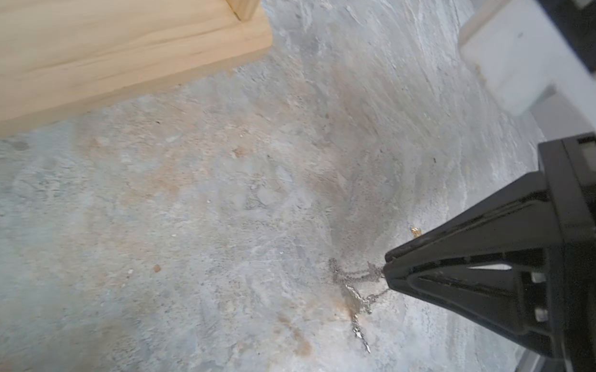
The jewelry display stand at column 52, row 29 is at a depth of 170 millimeters.
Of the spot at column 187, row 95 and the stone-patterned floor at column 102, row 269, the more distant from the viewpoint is the spot at column 187, row 95.
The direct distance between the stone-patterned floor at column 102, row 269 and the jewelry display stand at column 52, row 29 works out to 115 millimeters.
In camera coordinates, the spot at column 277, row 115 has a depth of 241 millimeters.
